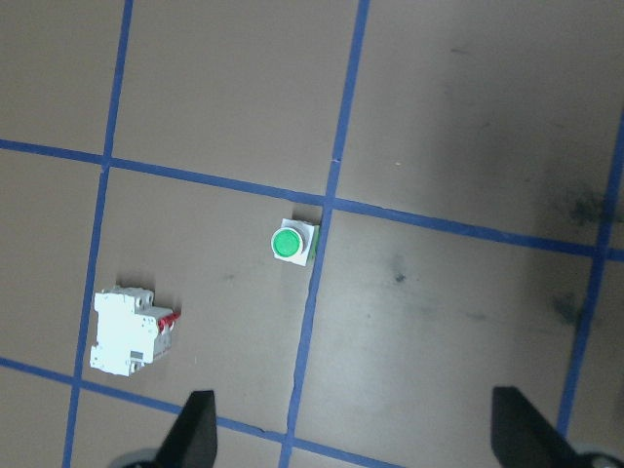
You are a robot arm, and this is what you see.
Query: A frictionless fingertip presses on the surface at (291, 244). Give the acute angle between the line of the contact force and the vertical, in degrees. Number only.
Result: 6
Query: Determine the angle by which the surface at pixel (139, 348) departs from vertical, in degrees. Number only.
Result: 84
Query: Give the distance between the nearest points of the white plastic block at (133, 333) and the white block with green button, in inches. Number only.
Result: 5.3
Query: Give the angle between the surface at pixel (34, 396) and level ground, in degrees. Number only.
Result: 0
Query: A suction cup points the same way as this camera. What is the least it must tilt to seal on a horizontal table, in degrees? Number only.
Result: 11
